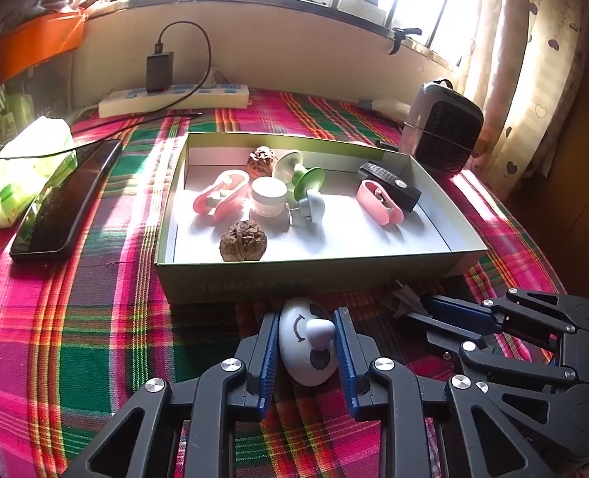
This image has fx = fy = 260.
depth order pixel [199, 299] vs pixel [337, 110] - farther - Pixel [337, 110].
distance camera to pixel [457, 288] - 7 in.
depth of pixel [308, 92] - 20 in.
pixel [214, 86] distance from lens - 14 in.
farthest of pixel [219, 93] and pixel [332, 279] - Pixel [219, 93].
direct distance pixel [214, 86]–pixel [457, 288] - 17 in.
